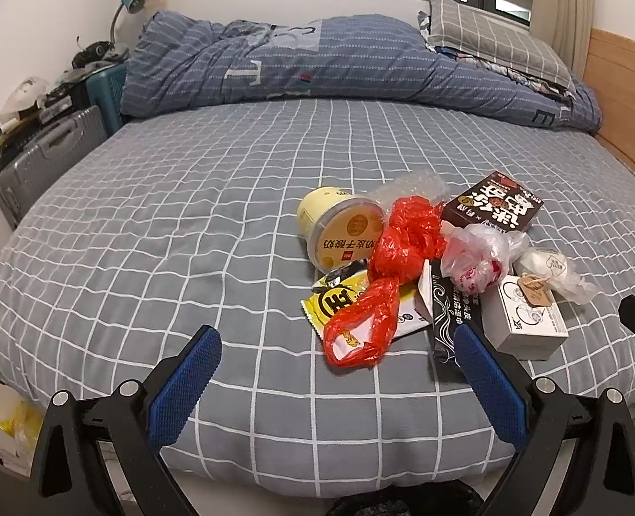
| depth of the red plastic bag located at 391,270 | 23.6 centimeters |
| which farther point 183,253 or the yellow snack wrapper located at 335,303 | Point 183,253 |
| camera-to-dark brown carton located at 494,205 distance | 30.2 centimeters |
| the white earphone box located at 522,317 z distance from camera | 19.0 centimeters |
| the folded blue quilt located at 340,65 camera range | 73.4 centimeters |
| depth to the yellow yogurt cup located at 340,228 | 26.3 centimeters |
| Distance (the white earphone box located at 522,317, the grey checked bed located at 153,242) | 41.5 centimeters |
